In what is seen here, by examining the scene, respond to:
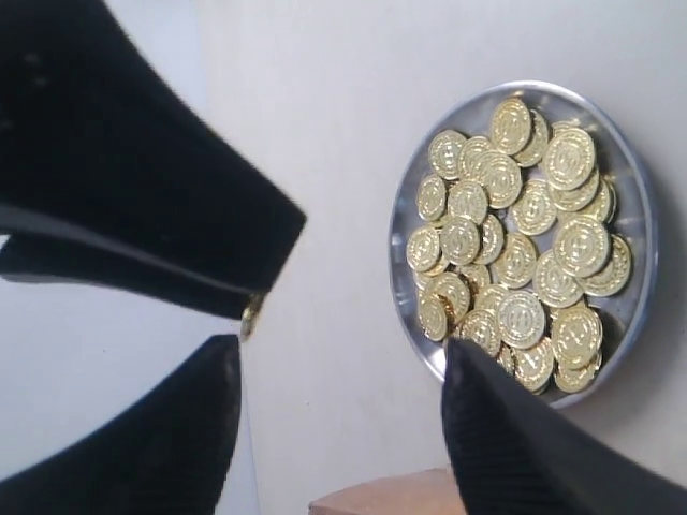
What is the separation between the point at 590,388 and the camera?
0.27 m

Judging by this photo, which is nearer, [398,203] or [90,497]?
[90,497]

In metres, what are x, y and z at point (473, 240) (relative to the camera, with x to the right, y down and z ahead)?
(0.087, 0.005, 0.349)

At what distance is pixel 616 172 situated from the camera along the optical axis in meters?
0.28

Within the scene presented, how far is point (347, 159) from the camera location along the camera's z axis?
49.7 centimetres

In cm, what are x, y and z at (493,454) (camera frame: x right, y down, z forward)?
(2.4, 3.6, 8.6)

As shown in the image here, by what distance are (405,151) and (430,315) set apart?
0.443 ft

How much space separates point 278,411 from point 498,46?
43.3cm

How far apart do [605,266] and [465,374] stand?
208mm

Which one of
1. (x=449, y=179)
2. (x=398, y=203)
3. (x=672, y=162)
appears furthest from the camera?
(x=398, y=203)

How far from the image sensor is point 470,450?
0.321 ft

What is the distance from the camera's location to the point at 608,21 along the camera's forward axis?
0.29 m

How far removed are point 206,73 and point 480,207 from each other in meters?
0.64

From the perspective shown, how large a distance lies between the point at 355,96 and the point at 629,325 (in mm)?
314

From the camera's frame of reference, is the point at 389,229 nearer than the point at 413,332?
No

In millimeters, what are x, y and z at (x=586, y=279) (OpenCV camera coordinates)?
(130, 24, 283)

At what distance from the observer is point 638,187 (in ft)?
0.85

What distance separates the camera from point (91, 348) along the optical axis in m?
0.59

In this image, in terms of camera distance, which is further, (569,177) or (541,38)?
(541,38)

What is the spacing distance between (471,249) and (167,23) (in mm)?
733

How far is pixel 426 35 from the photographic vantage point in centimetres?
41.2

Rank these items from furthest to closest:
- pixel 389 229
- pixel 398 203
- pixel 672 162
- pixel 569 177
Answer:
pixel 389 229
pixel 398 203
pixel 569 177
pixel 672 162

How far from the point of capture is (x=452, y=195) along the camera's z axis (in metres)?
0.37
